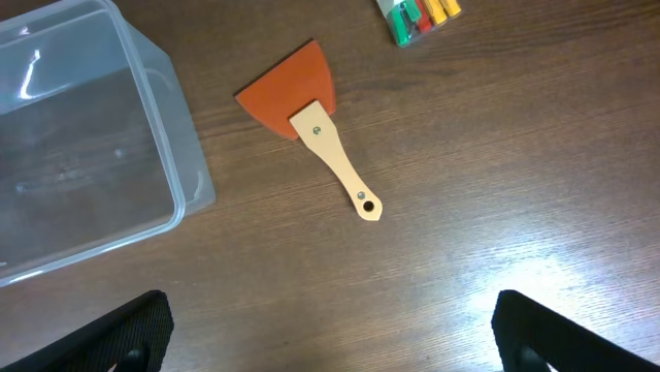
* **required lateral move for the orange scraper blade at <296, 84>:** left
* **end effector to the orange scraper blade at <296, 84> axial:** 270mm
